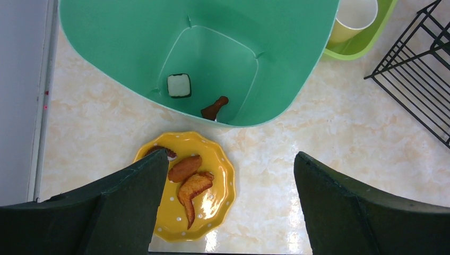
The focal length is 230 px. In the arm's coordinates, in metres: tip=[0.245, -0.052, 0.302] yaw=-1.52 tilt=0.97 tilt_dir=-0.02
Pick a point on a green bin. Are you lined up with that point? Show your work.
Green bin: pixel (245, 44)
Spot straight below the gripper: (214, 153)
Gap right in the image ≈ 0.061 m
Gap up in the image ≈ 0.211 m
Image right, in the arm's axes = (cos(yaw), sin(yaw)) = (cos(-1.52), sin(-1.52)) = (0.051, -0.999)
Image up, in the arm's axes = (-sin(yaw), cos(yaw)) = (0.999, 0.051)
Move = gap right · image right + gap up · image up = 0.061 · (0.051, -0.999) + 0.211 · (0.999, 0.051) = (0.214, -0.050) m
New position = tip + move = (0.245, -0.052) + (0.214, -0.050) = (0.459, -0.102) m
Length of the move = √(0.214² + (-0.050)²) = 0.220 m
Lined up (within 0.02 m)? 0.220 ≥ 0.02, so no
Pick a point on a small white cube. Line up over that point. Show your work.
Small white cube: pixel (179, 81)
Spot straight below the gripper: (214, 153)
Gap right in the image ≈ -0.065 m
Gap up in the image ≈ 0.130 m
Image right, in the arm's axes = (cos(yaw), sin(yaw)) = (cos(-1.52), sin(-1.52)) = (0.051, -0.999)
Image up, in the arm's axes = (-sin(yaw), cos(yaw)) = (0.999, 0.051)
Move = gap right · image right + gap up · image up = -0.065 · (0.051, -0.999) + 0.130 · (0.999, 0.051) = (0.127, 0.072) m
New position = tip + move = (0.245, -0.052) + (0.127, 0.072) = (0.372, 0.020) m
Length of the move = √(0.127² + 0.072²) = 0.146 m
Lined up before moving (within 0.02 m)? 0.146 ≥ 0.02, so no
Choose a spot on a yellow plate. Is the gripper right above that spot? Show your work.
Yellow plate: pixel (186, 143)
Spot straight below the gripper: (214, 153)
Gap right in the image ≈ -0.051 m
Gap up in the image ≈ 0.019 m
Image right, in the arm's axes = (cos(yaw), sin(yaw)) = (cos(-1.52), sin(-1.52)) = (0.051, -0.999)
Image up, in the arm's axes = (-sin(yaw), cos(yaw)) = (0.999, 0.051)
Move = gap right · image right + gap up · image up = -0.051 · (0.051, -0.999) + 0.019 · (0.999, 0.051) = (0.016, 0.052) m
New position = tip + move = (0.245, -0.052) + (0.016, 0.052) = (0.261, 0.000) m
Length of the move = √(0.016² + 0.052²) = 0.054 m
Lined up (within 0.02 m)? 0.054 ≥ 0.02, so no
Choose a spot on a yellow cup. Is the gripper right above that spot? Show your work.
Yellow cup: pixel (356, 10)
Spot straight below the gripper: (214, 153)
Gap right in the image ≈ 0.228 m
Gap up in the image ≈ 0.233 m
Image right, in the arm's axes = (cos(yaw), sin(yaw)) = (cos(-1.52), sin(-1.52)) = (0.051, -0.999)
Image up, in the arm's axes = (-sin(yaw), cos(yaw)) = (0.999, 0.051)
Move = gap right · image right + gap up · image up = 0.228 · (0.051, -0.999) + 0.233 · (0.999, 0.051) = (0.244, -0.216) m
New position = tip + move = (0.245, -0.052) + (0.244, -0.216) = (0.489, -0.268) m
Length of the move = √(0.244² + (-0.216)²) = 0.326 m
Lined up (within 0.02 m)? 0.326 ≥ 0.02, so no
